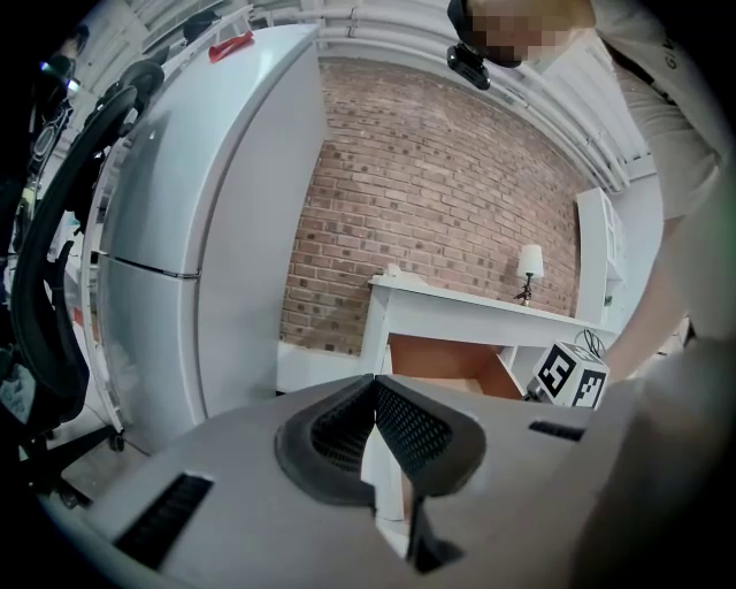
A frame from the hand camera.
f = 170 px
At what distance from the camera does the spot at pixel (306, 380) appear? Approx. 80.3 cm.
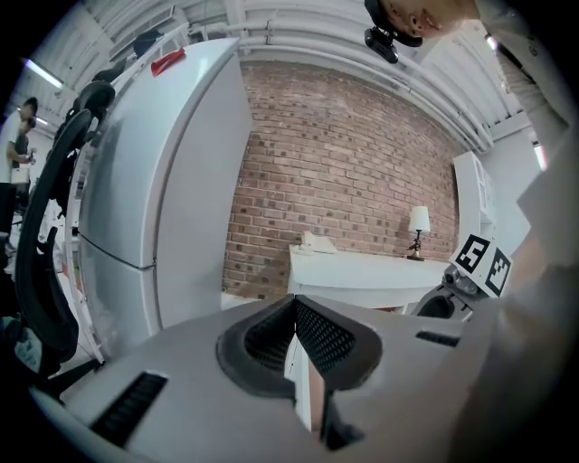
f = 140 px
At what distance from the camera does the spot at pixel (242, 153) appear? Approx. 72.6 cm.
